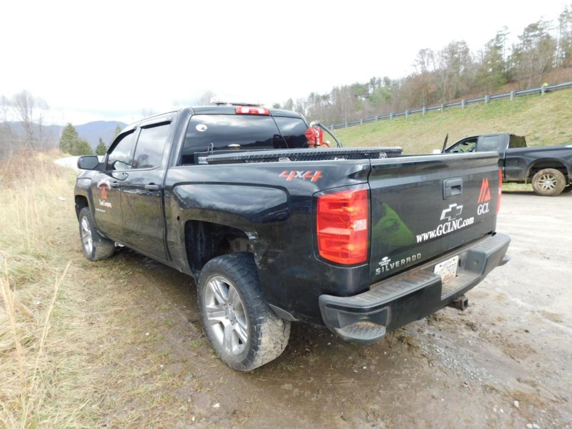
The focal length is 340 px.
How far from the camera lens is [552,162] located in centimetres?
832

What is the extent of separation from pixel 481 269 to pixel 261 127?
2294mm

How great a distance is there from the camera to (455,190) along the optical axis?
2.15 meters

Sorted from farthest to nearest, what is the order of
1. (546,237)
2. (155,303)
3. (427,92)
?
(427,92)
(546,237)
(155,303)

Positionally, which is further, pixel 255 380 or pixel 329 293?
pixel 255 380

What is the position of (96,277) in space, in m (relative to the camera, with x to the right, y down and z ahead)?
(-2.36, 0.79, 4.19)

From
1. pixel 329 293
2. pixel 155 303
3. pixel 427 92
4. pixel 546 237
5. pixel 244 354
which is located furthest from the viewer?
pixel 427 92

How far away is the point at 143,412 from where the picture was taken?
200cm

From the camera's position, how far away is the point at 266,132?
342 cm

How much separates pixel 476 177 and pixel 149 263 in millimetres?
4136

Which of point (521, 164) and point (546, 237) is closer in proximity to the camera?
point (546, 237)

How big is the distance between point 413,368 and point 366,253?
118cm

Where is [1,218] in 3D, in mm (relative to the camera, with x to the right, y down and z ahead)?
(-4822, 73, 5699)

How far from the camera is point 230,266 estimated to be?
87.6 inches

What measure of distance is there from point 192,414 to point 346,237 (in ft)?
4.62

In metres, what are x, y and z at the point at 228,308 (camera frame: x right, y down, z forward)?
(-0.41, 0.66, 2.37)

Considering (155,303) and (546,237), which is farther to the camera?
(546,237)

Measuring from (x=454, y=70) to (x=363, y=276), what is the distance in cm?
4611

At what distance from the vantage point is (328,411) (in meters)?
1.98

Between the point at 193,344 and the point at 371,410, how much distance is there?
144cm

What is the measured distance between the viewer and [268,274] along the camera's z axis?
1970mm

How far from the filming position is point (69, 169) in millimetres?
19844

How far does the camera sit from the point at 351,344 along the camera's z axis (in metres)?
2.71
